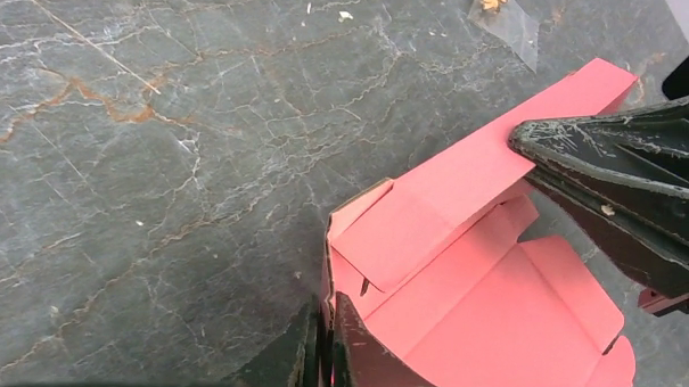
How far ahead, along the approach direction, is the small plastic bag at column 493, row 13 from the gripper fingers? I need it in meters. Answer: 0.251
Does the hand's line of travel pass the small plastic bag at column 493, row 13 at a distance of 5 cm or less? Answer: no
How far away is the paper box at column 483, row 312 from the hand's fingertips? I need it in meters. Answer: 0.107
